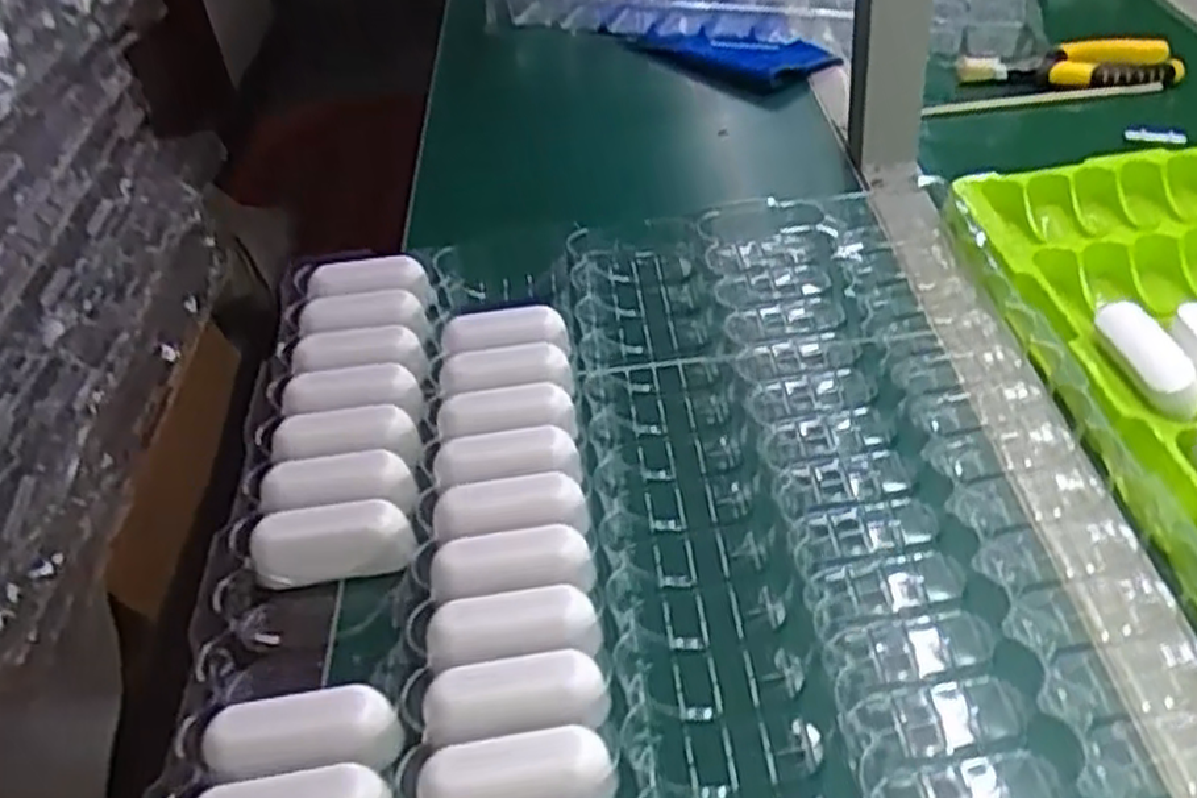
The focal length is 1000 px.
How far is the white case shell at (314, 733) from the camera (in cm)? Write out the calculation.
Edges: (200, 744), (404, 729)
Real size parallel to the image plane ≈ 7.1 cm
Size in pixels = sqrt((404 - 200)^2 + (744 - 729)^2) = 205 px
Distance from the camera = focal length * real size / size in pixels = 1000 * 7.1 / 205 = 34.6 cm
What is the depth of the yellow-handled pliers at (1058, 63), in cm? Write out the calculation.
Edges: (954, 70), (1182, 60)
Real size parallel to the image plane ≈ 18.2 cm
Size in pixels = sqrt((1182 - 954)^2 + (70 - 60)^2) = 228 px
Distance from the camera = focal length * real size / size in pixels = 1000 * 18.2 / 228 = 79.8 cm
